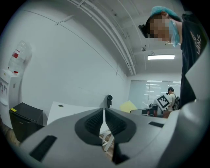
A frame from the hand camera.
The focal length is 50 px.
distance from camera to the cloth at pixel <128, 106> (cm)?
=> 23.2 cm, roughly.
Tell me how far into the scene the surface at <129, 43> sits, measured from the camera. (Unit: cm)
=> Somewhere near 198.3 cm.
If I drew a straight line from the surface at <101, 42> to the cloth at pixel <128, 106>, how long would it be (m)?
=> I'd say 1.936 m.
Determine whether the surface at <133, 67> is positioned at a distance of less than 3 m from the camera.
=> yes
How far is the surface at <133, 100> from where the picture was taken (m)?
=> Roughly 2.406 m from the viewpoint.
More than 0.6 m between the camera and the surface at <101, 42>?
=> yes
